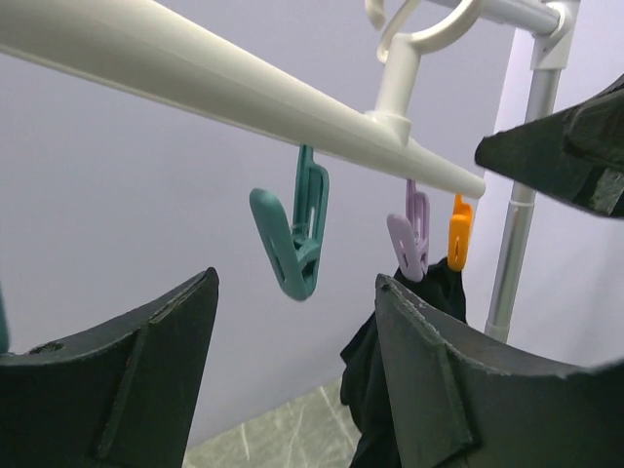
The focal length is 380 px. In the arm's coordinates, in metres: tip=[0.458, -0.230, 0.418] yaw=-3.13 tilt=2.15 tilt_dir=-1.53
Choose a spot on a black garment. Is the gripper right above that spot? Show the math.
Black garment: at (374, 390)
Spot straight below the gripper: (295, 281)
Gap right in the image ≈ 0.056 m
Gap up in the image ≈ 0.089 m (measured in the arm's xy plane; from this camera angle, the point appears below the landing spot)
Image right, in the arm's axes = (cos(yaw), sin(yaw)) = (cos(-3.13), sin(-3.13)) = (-1.000, -0.012)
Image up, in the arm's axes = (-sin(yaw), cos(yaw)) = (0.012, -1.000)
Move = gap right × image right + gap up × image up = 0.056 × (-1.000, -0.012) + 0.089 × (0.012, -1.000) = (-0.055, -0.090) m
New position = tip + move = (0.458, -0.230) + (-0.055, -0.090) = (0.403, -0.320) m
Distance to move = √((-0.055)² + (-0.090)²) = 0.105 m
Lined up (within 0.02 m)? 0.105 ≥ 0.02, so no
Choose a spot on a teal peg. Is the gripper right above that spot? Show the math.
Teal peg: at (293, 243)
Spot straight below the gripper: (295, 281)
Gap right in the image ≈ -0.001 m
Gap up in the image ≈ 0.004 m
Image right, in the arm's axes = (cos(yaw), sin(yaw)) = (cos(-3.13), sin(-3.13)) = (-1.000, -0.012)
Image up, in the arm's axes = (-sin(yaw), cos(yaw)) = (0.012, -1.000)
Move = gap right × image right + gap up × image up = -0.001 × (-1.000, -0.012) + 0.004 × (0.012, -1.000) = (0.001, -0.004) m
New position = tip + move = (0.458, -0.230) + (0.001, -0.004) = (0.459, -0.234) m
Distance to move = √(0.001² + (-0.004)²) = 0.004 m
Lined up (within 0.02 m)? 0.004 < 0.02, so yes
